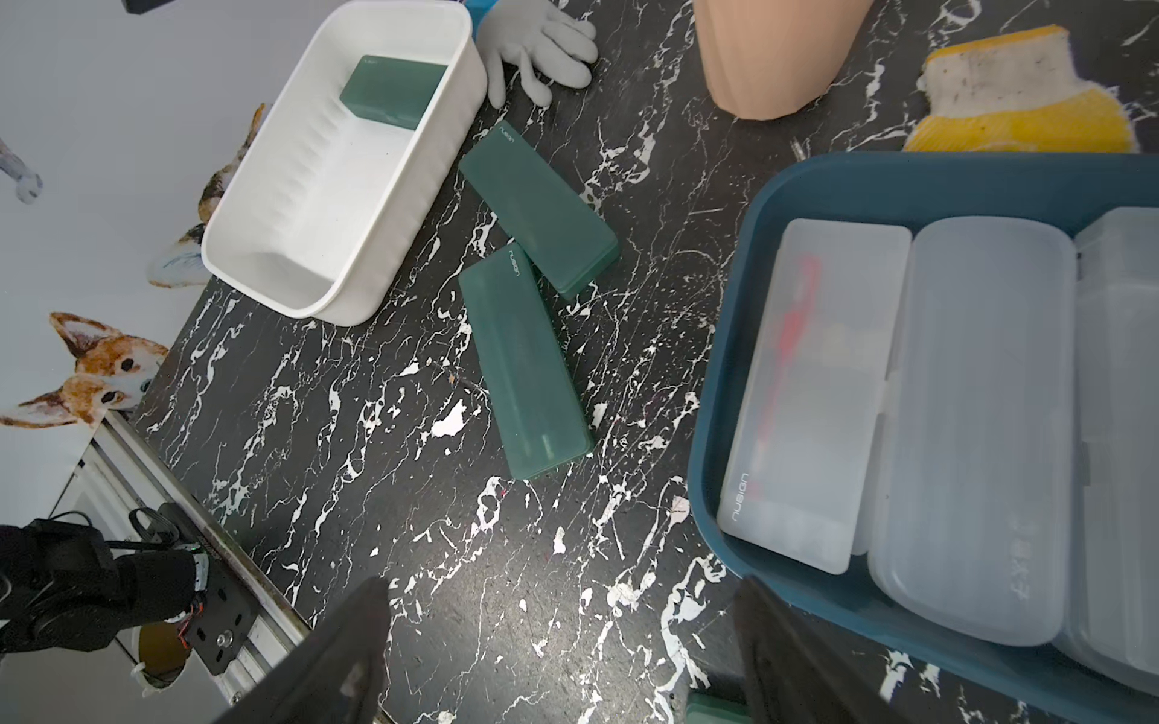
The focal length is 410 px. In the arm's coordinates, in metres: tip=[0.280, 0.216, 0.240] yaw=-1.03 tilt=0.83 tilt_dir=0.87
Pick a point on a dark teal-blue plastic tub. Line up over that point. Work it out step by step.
Dark teal-blue plastic tub: pixel (911, 189)
Going straight down, the gripper lands at: (664, 536)
Error right in the picture ≈ 0.166 m
Error up in the picture ≈ 0.193 m
Picture right, in the arm's axes = (cos(yaw), sin(yaw)) = (cos(-1.03), sin(-1.03)) = (0.515, -0.857)
Picture up, in the arm's axes = (-sin(yaw), cos(yaw)) = (0.857, 0.515)
Move = error right * picture right + error up * picture up = 0.166 * (0.515, -0.857) + 0.193 * (0.857, 0.515) = (0.251, -0.043) m
Goal = tip + move = (0.280, 0.216) + (0.251, -0.043) = (0.531, 0.173) m
Length of the move = sqrt(0.251^2 + (-0.043)^2) = 0.255 m
Already lined up (within 0.02 m)? 0.255 >= 0.02, so no
